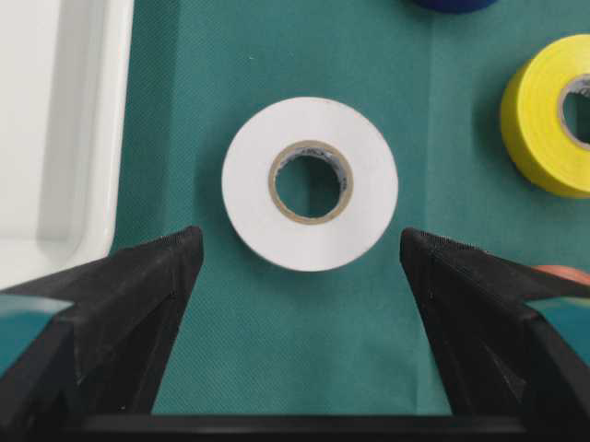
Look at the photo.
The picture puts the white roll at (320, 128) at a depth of 26 centimeters.
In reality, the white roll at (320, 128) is 8 centimeters wide.
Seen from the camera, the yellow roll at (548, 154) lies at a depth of 26 centimeters.
